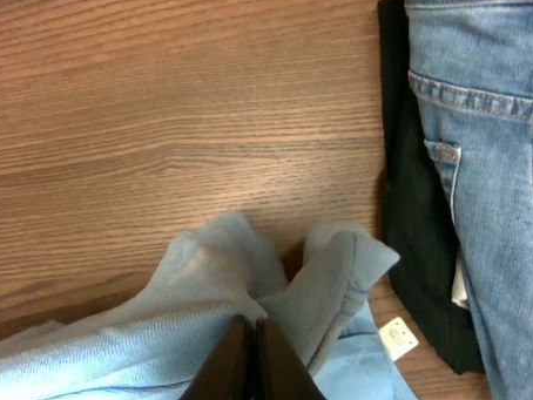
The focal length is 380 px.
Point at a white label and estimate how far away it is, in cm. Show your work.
Position in the image: (398, 338)
Edge pixels: (386, 324), (407, 352)
Size in pixels = √((407 - 386)² + (352 - 324)²) = 35 px
Real size ≈ 2.7 cm
Depth = focal length · real size / size in pixels = 380 · 2.7 / 35 = 29.3 cm
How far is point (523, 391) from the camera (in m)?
0.222
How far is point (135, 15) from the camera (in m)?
0.325
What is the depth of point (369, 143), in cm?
30.5
